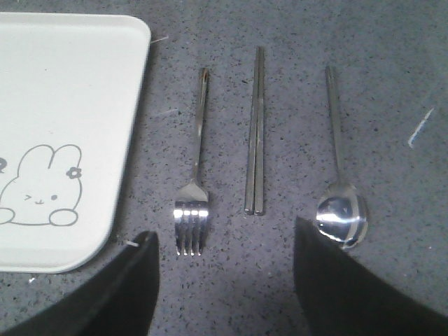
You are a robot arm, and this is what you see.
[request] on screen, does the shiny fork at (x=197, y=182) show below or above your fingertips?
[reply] Above.
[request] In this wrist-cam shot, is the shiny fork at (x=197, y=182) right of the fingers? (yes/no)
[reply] No.
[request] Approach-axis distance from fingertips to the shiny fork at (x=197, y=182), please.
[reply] Around 5.8 inches.
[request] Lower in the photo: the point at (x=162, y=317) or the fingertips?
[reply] The point at (x=162, y=317).
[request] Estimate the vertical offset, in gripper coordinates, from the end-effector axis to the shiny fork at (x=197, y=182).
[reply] Down by 1.6 inches.
